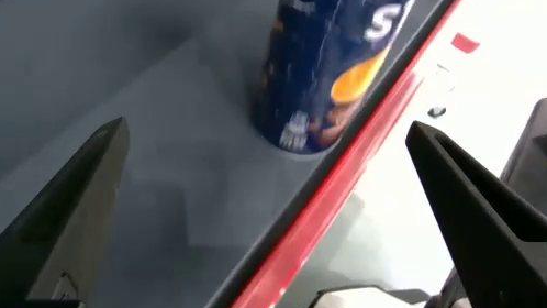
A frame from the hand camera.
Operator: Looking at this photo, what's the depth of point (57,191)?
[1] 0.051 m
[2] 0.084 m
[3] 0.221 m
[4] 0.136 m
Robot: 2
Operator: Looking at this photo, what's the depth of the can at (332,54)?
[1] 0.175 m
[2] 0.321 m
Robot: 1
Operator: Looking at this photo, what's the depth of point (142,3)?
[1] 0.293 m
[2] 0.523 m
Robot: 1
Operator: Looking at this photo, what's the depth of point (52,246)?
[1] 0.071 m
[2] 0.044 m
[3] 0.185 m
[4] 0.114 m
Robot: 1
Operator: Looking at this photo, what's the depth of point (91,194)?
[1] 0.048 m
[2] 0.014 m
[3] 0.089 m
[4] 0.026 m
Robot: 3
